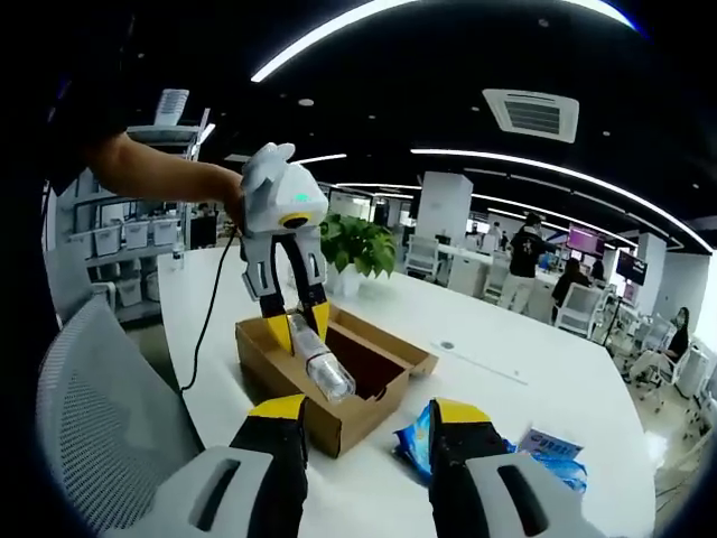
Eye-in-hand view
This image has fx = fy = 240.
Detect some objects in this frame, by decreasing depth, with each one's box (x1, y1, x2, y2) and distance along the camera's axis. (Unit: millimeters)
- white office chair: [404, 235, 439, 279]; 3501 mm
- white office chair: [482, 251, 510, 304]; 2862 mm
- green potted plant: [320, 214, 395, 296]; 794 mm
- brown cardboard box: [235, 307, 437, 457]; 379 mm
- blue plastic package: [395, 406, 431, 484]; 274 mm

